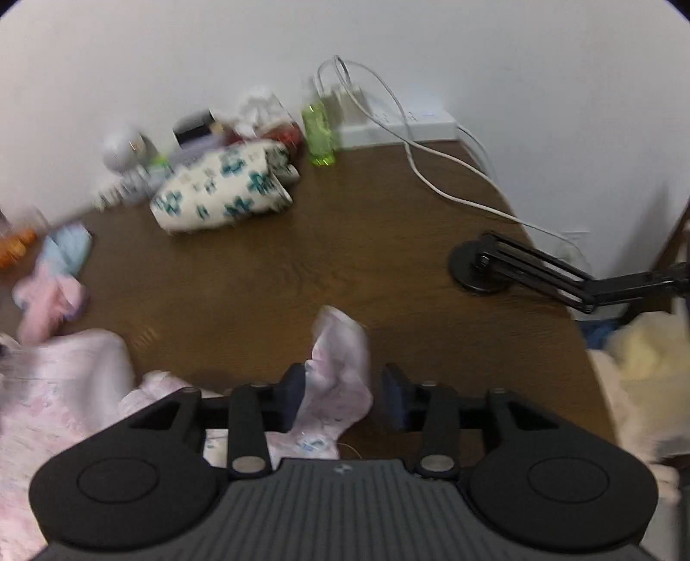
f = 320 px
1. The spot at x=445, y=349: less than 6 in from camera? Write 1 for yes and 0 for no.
0
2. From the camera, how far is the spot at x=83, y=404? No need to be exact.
8 in.
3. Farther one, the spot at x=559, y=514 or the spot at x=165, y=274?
The spot at x=165, y=274.
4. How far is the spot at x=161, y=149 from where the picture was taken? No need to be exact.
18 in.
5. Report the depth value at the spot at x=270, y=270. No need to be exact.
11 in.
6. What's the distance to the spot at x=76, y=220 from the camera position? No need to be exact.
20 in.
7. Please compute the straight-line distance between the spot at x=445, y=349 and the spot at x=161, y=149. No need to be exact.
22 in.
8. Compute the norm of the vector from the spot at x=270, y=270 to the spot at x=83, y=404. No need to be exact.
8 in.
